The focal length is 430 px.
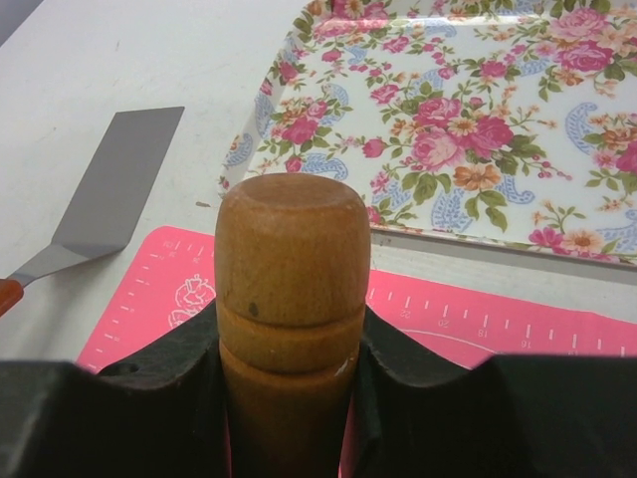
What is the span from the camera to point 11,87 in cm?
44.4

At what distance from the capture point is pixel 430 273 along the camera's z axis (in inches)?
9.22

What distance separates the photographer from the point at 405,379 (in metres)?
0.065

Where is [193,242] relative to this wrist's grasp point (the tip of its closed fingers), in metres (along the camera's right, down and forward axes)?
(-0.072, -0.016, 0.132)

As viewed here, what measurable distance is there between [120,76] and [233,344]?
41.1 centimetres

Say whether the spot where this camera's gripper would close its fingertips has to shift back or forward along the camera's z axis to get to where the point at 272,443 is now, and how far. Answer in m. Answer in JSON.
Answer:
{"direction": "back", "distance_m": 0.067}

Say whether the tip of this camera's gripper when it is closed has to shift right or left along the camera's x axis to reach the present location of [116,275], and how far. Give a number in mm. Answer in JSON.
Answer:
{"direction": "left", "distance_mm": 125}

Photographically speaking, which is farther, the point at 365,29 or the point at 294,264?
the point at 365,29

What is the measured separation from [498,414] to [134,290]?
270 mm

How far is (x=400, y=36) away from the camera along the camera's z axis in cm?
33.2

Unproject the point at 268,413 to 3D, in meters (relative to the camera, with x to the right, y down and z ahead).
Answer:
(-0.009, 0.032, 0.078)

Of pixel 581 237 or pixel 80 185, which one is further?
pixel 80 185

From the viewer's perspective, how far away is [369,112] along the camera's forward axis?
11.74 inches

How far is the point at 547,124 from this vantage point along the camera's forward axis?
0.855 ft

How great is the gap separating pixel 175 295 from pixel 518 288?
193 mm

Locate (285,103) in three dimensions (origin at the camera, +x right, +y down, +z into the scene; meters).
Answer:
(-0.025, -0.102, 0.325)

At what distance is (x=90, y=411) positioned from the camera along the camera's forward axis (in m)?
0.040

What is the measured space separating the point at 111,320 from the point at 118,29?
343 mm

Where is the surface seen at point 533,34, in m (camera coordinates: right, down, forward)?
(0.148, -0.140, 0.300)

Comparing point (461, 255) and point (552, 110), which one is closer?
point (461, 255)

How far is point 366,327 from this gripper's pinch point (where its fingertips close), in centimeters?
5.4

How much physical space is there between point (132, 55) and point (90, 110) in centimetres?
7.4

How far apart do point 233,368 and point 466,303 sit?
6.68 inches

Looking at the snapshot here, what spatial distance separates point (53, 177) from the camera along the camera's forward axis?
1.146ft

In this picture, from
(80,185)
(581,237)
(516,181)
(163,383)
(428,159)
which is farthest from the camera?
(80,185)

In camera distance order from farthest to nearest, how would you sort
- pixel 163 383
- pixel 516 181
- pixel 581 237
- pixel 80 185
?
pixel 80 185 → pixel 516 181 → pixel 581 237 → pixel 163 383

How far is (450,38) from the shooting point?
1.041 ft
